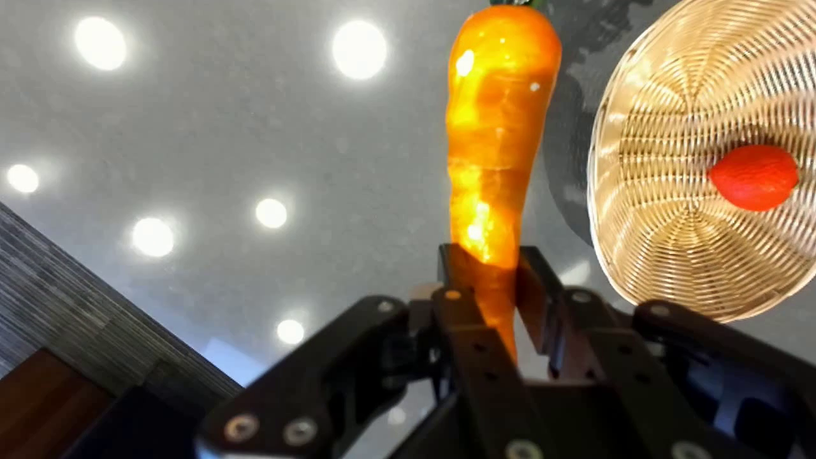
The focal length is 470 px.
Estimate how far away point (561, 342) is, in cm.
12.7
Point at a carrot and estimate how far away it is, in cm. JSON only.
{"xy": [505, 55], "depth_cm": 13.8}
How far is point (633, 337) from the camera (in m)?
0.102
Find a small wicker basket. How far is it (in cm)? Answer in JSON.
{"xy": [709, 93], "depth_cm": 32.4}
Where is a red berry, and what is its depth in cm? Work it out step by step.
Pixel: (755, 177)
Endpoints: (734, 150), (781, 203)
Size in pixels = √((781 − 734)² + (203 − 150)²) = 71 px
True size ≈ 4.5 cm
Depth = focal length × true size ÷ size in pixels = 470 × 4.5 ÷ 71 = 29.8 cm
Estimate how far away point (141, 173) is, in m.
0.426
